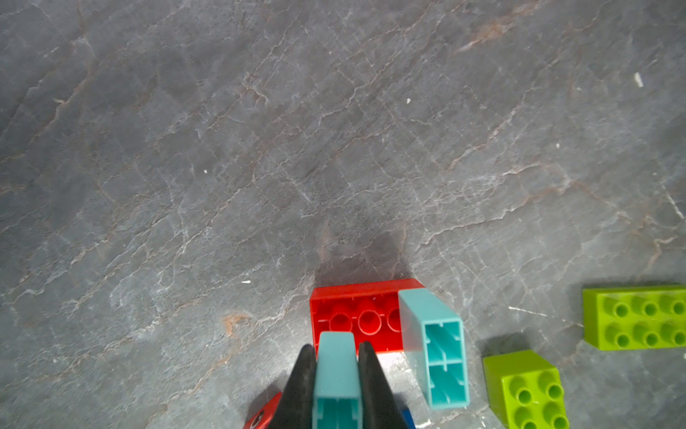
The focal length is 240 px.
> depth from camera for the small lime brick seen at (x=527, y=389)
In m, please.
0.129 m
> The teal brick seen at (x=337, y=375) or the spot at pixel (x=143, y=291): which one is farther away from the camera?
the spot at pixel (x=143, y=291)
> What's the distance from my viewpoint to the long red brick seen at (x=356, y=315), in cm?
13.2 cm
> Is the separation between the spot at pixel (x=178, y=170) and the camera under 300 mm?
yep
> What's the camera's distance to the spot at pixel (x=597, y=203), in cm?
15.0 cm
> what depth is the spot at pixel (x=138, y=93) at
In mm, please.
156 mm
